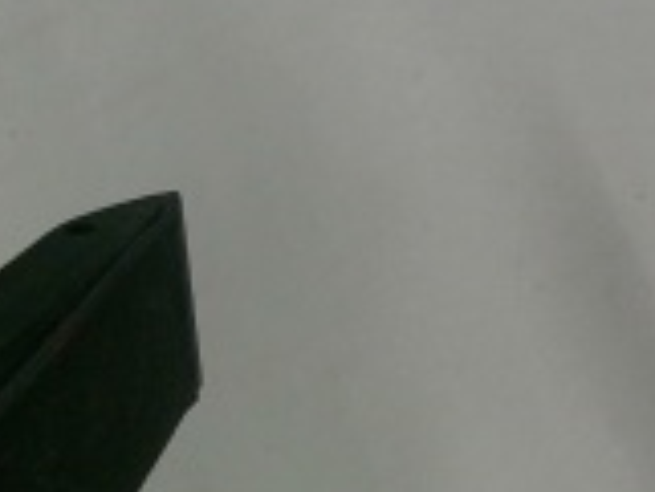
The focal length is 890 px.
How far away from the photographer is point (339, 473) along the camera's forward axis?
9.27 inches

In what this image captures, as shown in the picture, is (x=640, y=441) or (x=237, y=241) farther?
(x=237, y=241)

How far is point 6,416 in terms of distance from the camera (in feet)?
0.223

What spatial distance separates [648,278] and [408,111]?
0.254 feet

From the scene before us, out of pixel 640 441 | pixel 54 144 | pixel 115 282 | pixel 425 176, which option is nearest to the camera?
pixel 115 282

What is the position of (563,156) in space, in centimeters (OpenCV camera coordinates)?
(6.1, -2.3, 22.3)

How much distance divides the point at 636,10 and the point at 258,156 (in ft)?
0.361

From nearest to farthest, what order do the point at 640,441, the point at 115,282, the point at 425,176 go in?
1. the point at 115,282
2. the point at 640,441
3. the point at 425,176

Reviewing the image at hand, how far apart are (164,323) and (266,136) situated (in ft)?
0.527

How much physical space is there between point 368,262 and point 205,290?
0.046 metres

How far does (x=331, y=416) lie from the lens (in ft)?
0.779

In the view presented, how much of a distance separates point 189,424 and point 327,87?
97 mm

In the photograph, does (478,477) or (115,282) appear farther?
(478,477)

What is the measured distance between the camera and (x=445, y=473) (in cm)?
22.7

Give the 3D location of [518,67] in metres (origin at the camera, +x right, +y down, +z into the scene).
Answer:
(0.051, -0.048, 0.229)

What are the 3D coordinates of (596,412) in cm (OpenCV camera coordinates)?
(6.7, 4.2, 21.6)

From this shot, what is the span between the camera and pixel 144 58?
264 millimetres

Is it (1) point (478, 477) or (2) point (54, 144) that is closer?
(1) point (478, 477)

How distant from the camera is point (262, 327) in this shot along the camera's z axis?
246 mm

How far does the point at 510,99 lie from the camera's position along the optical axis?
0.752 ft

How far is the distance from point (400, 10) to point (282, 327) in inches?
3.61

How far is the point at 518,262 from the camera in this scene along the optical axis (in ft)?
0.738

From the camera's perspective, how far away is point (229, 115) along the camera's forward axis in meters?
0.254
